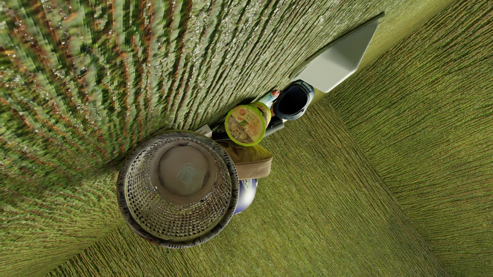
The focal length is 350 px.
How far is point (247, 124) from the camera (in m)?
0.912
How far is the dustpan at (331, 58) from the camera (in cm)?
101.6
